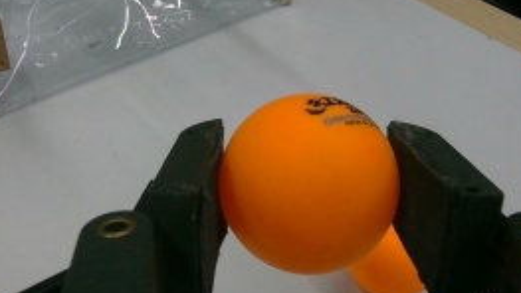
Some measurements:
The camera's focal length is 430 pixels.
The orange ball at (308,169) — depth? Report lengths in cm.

8.0

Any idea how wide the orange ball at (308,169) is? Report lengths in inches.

1.4

